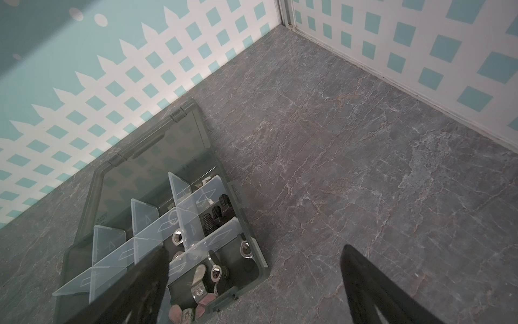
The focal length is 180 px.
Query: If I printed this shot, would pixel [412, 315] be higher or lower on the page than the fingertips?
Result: Pixel [412, 315] is lower in the shot.
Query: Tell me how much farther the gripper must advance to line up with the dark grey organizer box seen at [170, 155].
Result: I'd say 297 millimeters.
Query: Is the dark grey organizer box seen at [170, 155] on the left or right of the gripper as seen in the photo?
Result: Left, judging by the image.
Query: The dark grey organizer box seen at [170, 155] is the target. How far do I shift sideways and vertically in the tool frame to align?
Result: Move 182 millimeters to the left and 93 millimeters down.
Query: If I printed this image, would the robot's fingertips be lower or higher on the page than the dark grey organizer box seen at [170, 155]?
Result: The robot's fingertips are lower in the image.
